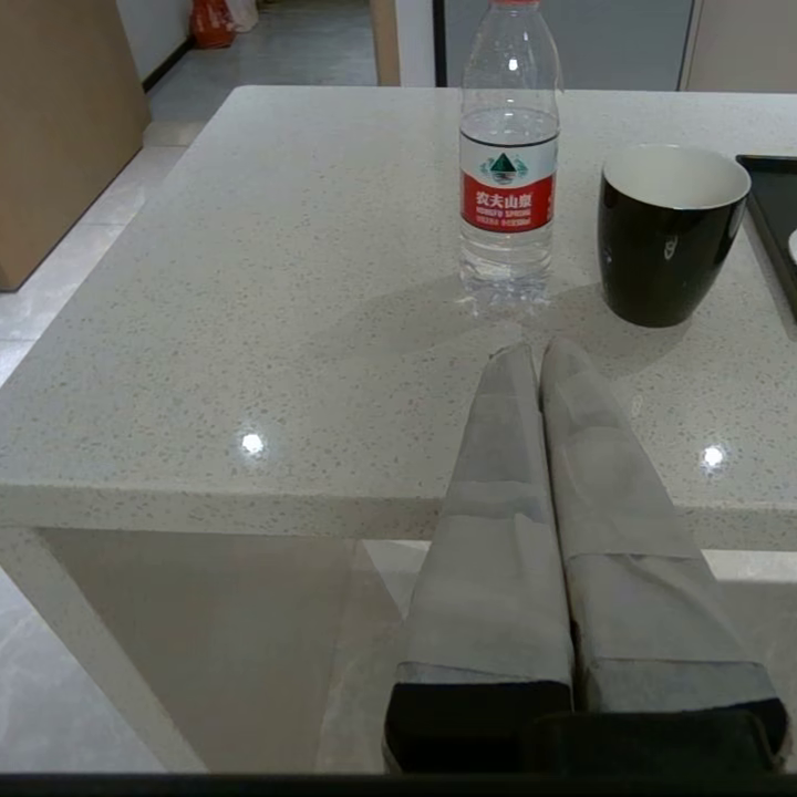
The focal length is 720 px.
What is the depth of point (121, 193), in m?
2.403
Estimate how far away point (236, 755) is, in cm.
74.3
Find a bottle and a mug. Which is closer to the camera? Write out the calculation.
Bottle: pixel (510, 84), depth: about 41.4 cm
Mug: pixel (673, 186), depth: about 48.1 cm
Compare the depths: 41.4 < 48.1
Closer to the camera: bottle
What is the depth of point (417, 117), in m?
0.756
